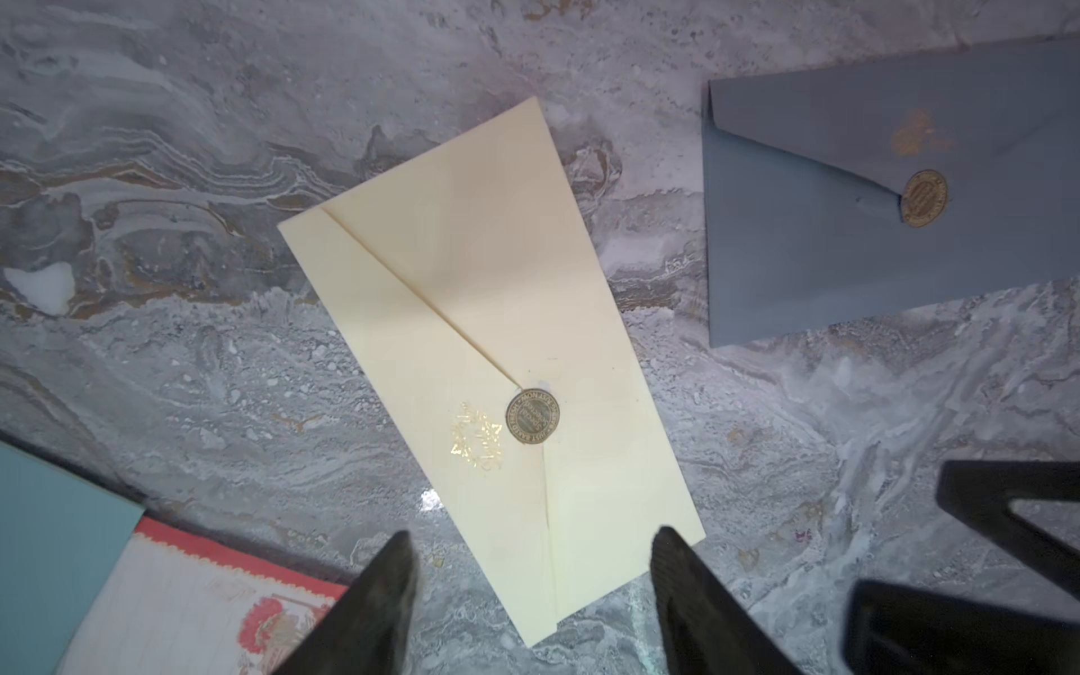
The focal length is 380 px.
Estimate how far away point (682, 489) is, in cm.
19.9
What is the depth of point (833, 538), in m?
0.222
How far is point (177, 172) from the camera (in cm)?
13.8
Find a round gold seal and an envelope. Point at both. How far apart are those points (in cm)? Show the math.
Round gold seal: at (534, 406), depth ≈ 17.7 cm
Envelope: at (448, 259), depth ≈ 15.8 cm
Offset across the image ≈ 7.1 cm
Depth offset = 17.7 − 15.8 = 1.9 cm
Total distance = √(offset across the image² + depth offset²) = √(7.1² + 1.9²) = 7.3 cm
